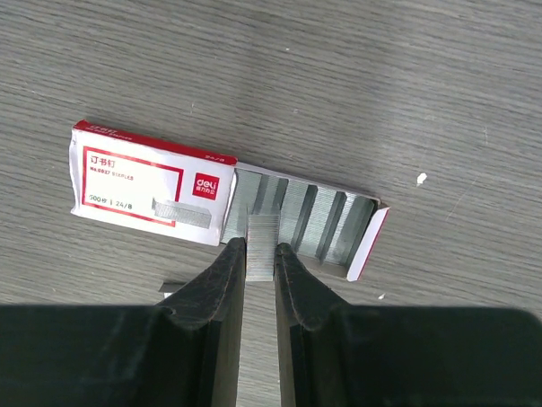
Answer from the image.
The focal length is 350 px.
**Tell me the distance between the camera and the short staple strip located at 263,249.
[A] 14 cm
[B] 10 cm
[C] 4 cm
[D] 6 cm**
A

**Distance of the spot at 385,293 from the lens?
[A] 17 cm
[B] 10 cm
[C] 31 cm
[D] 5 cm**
A

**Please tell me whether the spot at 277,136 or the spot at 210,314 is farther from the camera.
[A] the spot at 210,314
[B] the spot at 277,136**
B

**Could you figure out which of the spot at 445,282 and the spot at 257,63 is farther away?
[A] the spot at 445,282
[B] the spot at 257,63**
A

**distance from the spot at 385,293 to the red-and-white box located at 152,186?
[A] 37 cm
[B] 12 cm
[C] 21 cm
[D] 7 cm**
B

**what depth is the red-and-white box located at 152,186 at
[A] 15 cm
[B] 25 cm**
A

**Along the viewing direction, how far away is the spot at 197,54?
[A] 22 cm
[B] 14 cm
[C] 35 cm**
B

